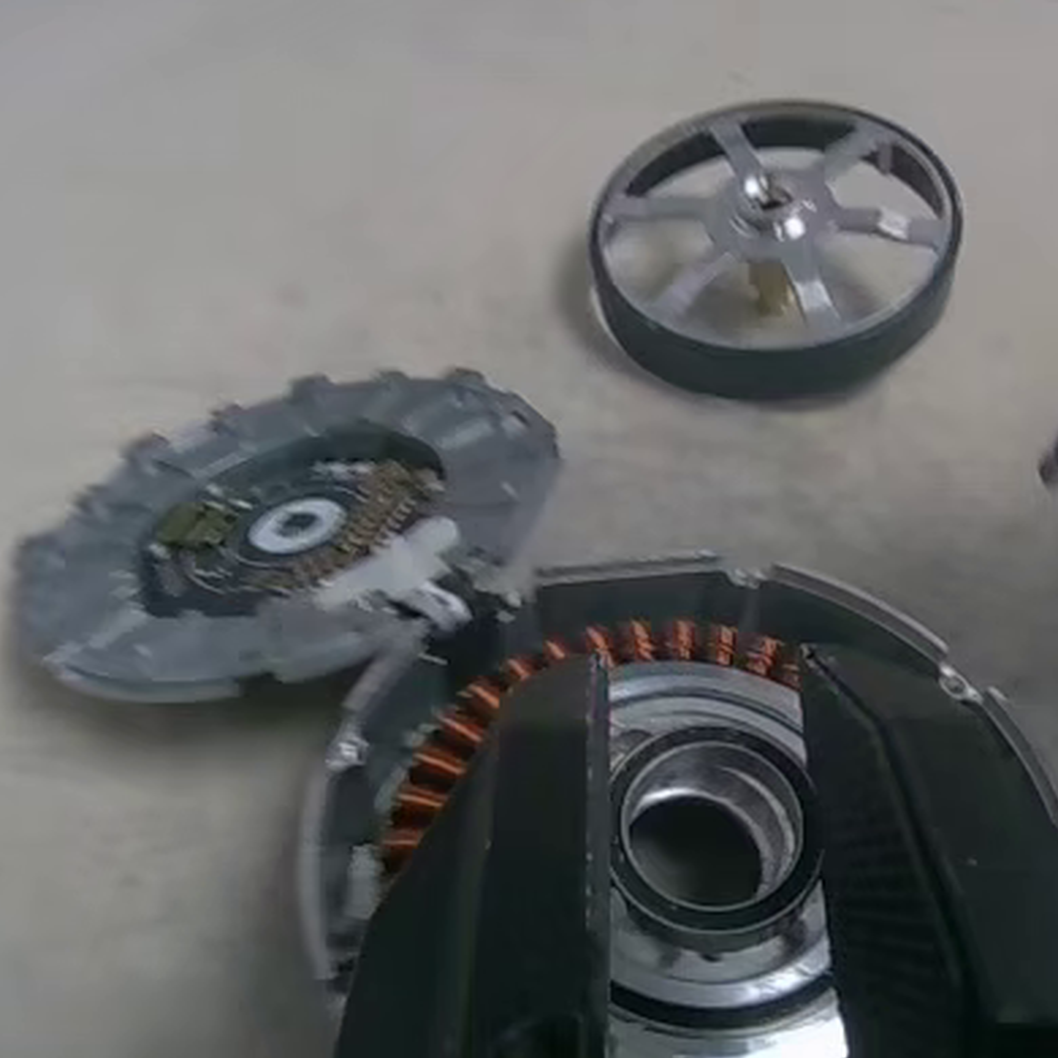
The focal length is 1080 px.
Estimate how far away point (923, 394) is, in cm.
21.5
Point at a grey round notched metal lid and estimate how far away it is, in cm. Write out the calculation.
Location: (310, 527)
Edges: (18, 633), (554, 441)
Apparent span = √((554 - 18)² + (633 - 441)²) = 569 px
True span ≈ 8.5 cm
Distance from the camera = focal length × true span / apparent span = 1080 × 8.5 / 569 = 16.1 cm
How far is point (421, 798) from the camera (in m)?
0.13
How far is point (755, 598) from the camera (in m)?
0.15
